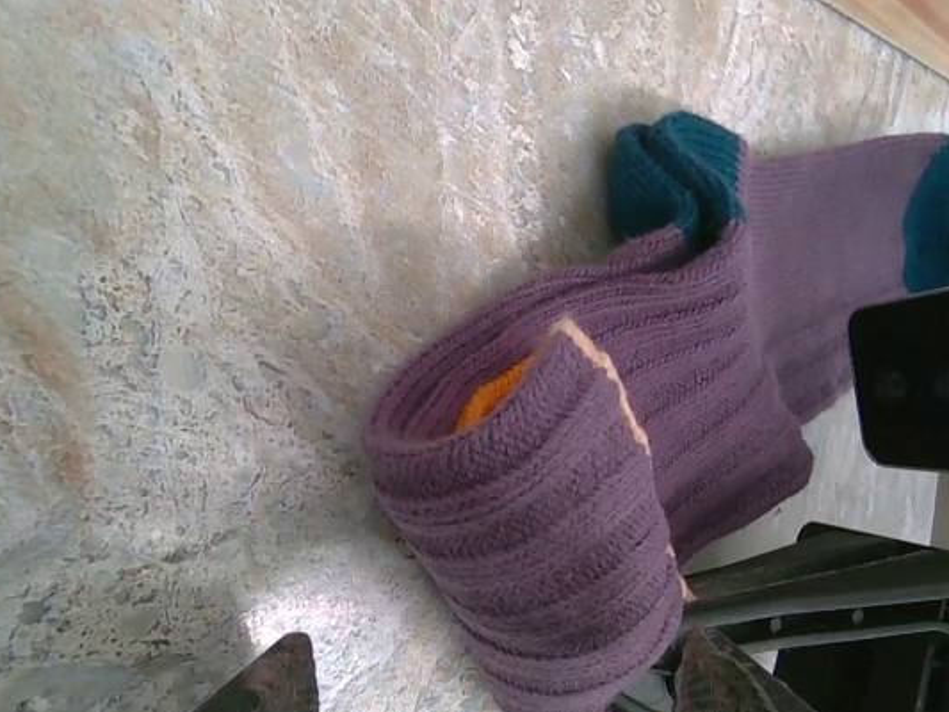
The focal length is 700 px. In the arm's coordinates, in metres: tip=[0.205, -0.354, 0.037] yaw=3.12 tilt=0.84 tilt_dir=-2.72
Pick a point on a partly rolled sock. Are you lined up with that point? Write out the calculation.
Partly rolled sock: at (547, 506)
Going straight down, the gripper lands at: (373, 607)
Error right in the picture ≈ 0.007 m
Error up in the picture ≈ 0.022 m
Picture right, in the arm's axes = (cos(yaw), sin(yaw)) = (cos(3.12), sin(3.12)) = (-1.000, 0.022)
Picture up, in the arm's axes = (-sin(yaw), cos(yaw)) = (-0.022, -1.000)
Move = error right × picture right + error up × picture up = 0.007 × (-1.000, 0.022) + 0.022 × (-0.022, -1.000) = (-0.007, -0.022) m
Target = tip + move = (0.205, -0.354) + (-0.007, -0.022) = (0.198, -0.376) m
Length of the move = √((-0.007)² + (-0.022)²) = 0.023 m
Lined up (within 0.02 m)? 0.023 ≥ 0.02, so no
